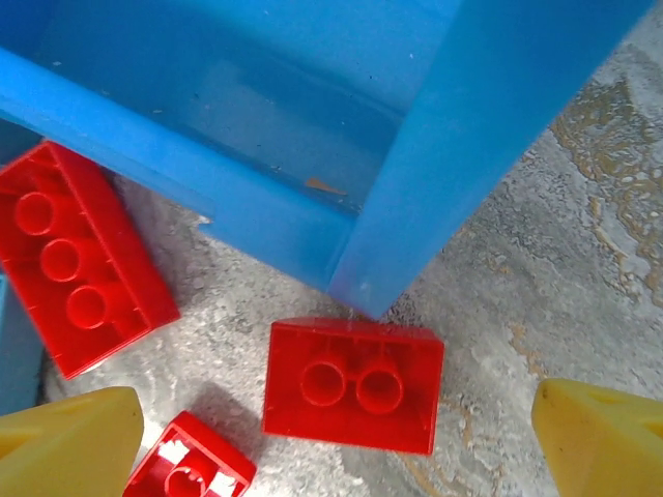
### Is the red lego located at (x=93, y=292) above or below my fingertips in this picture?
Above.

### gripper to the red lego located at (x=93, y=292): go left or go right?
Left.

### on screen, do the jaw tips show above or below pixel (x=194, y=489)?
Above.

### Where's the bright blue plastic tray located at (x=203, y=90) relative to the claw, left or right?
Left.

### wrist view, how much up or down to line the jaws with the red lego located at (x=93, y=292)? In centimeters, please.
0.9 centimetres up.

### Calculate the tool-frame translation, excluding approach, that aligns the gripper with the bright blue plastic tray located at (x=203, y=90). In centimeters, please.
4.4 centimetres left, 6.2 centimetres up.

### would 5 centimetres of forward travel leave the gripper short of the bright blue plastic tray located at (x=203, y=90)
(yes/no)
Yes.

